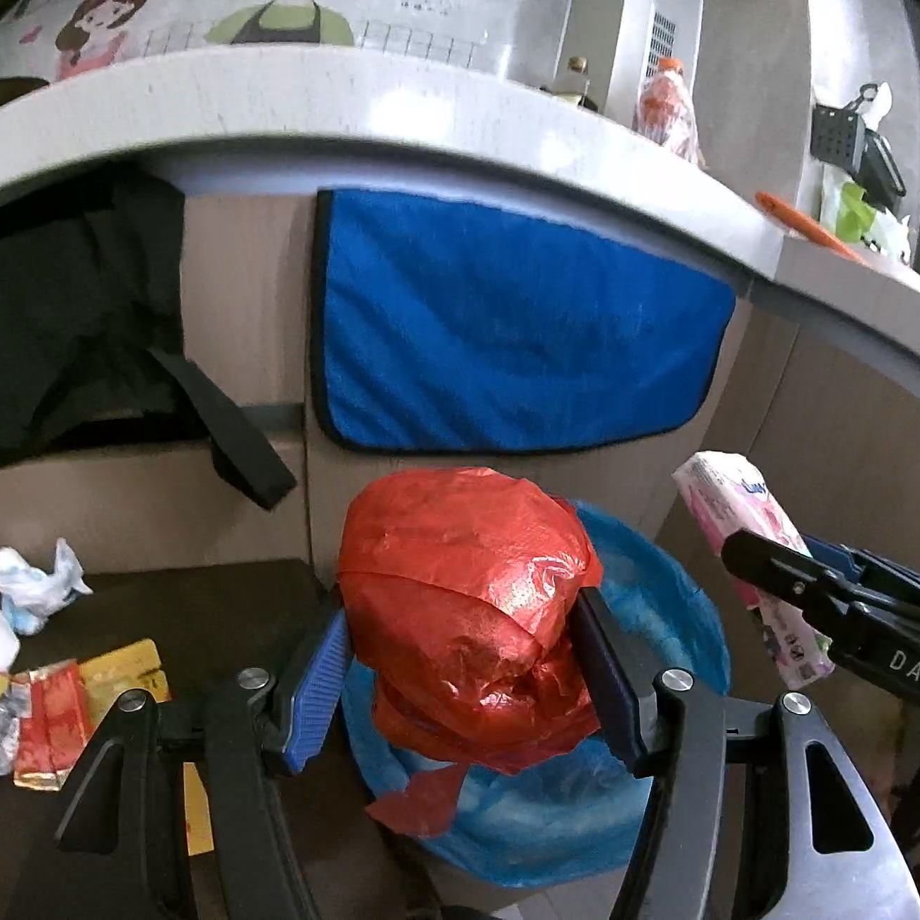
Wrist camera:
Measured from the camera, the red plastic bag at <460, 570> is 10 centimetres away.
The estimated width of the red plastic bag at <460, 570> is 5 centimetres.
